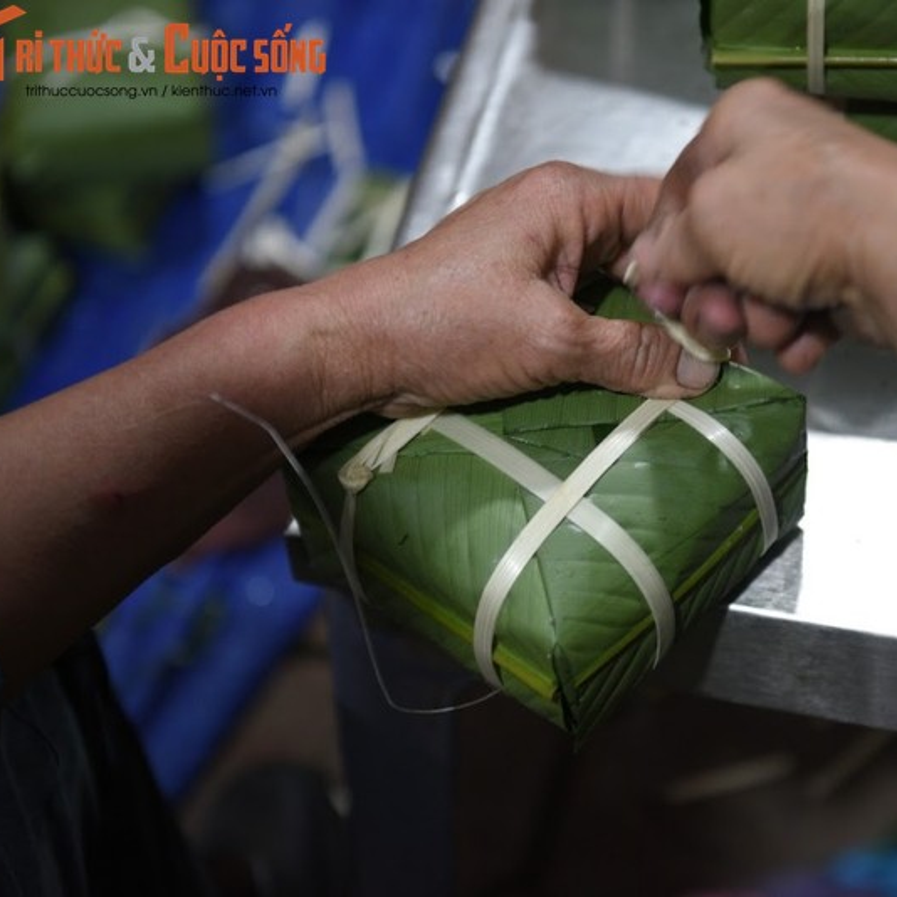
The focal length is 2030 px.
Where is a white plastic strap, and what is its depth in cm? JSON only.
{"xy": [550, 524], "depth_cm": 68.5}
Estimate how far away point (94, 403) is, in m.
0.693
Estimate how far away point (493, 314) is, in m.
0.703
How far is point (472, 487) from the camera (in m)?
0.698
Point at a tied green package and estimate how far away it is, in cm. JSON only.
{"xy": [585, 556], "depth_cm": 68.2}
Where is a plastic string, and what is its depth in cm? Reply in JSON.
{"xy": [545, 491], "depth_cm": 69.3}
